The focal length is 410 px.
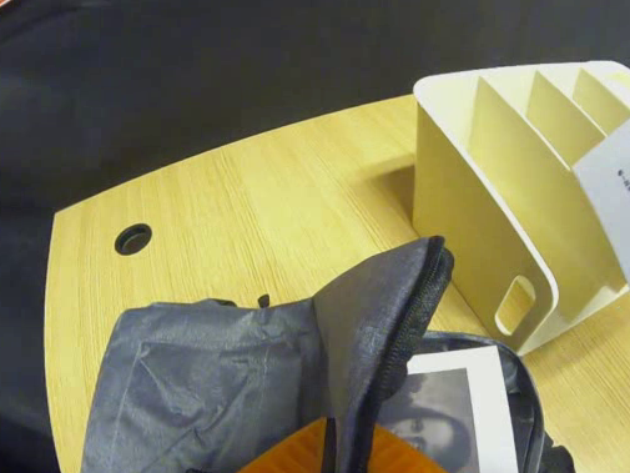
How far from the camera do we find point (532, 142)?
0.323m

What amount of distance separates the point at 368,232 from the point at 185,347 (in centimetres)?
25.0

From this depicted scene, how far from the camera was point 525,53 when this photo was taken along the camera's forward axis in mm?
630

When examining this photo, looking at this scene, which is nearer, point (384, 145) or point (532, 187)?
point (532, 187)

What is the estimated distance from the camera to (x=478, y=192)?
0.946ft

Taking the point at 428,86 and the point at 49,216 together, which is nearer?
the point at 428,86

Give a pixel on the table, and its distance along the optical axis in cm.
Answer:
[242,206], 51.6 cm

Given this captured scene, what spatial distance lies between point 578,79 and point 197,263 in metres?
0.541

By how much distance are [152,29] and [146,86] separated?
9.3 centimetres

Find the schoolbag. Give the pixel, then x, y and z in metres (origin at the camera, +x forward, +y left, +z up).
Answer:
[203, 407], at (0.303, 0.097, -0.164)

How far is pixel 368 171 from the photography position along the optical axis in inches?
21.09

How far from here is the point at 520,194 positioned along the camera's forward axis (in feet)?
1.210

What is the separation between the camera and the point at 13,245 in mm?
545

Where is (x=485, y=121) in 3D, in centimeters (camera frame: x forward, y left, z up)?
(37.6, -17.6, 14.0)

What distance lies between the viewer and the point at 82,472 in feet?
0.840

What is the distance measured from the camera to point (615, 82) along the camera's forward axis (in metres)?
0.366

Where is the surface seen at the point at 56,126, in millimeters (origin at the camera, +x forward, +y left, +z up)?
(442, 352, 176)

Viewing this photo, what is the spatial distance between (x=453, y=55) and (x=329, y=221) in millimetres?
417

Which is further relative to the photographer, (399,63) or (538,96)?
(399,63)
